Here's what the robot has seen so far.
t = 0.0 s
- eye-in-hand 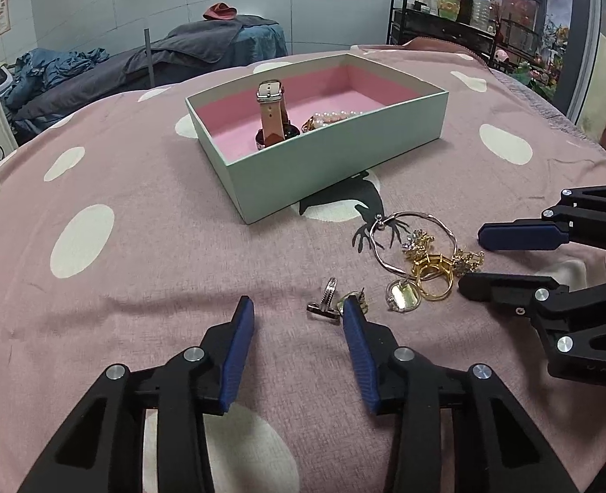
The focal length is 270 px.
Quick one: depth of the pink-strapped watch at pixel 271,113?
0.190 meters

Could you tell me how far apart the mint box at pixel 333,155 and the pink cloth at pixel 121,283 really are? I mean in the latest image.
0.155 meters

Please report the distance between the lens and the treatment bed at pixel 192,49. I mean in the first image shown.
0.608 meters

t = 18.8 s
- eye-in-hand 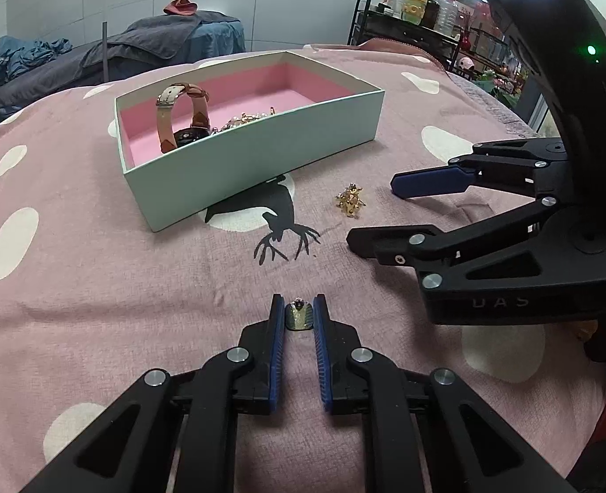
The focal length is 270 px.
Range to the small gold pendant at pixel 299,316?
0.121 meters

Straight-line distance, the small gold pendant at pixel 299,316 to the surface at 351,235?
0.051 meters

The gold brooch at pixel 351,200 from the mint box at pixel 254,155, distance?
0.068 meters

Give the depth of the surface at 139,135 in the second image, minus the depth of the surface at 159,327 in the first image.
0.099 meters

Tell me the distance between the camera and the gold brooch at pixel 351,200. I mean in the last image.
0.170 meters

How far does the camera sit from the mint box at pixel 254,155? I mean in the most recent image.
0.160 meters

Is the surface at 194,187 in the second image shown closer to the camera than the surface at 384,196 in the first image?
yes

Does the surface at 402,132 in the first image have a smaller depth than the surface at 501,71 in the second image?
yes

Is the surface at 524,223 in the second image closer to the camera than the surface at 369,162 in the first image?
yes

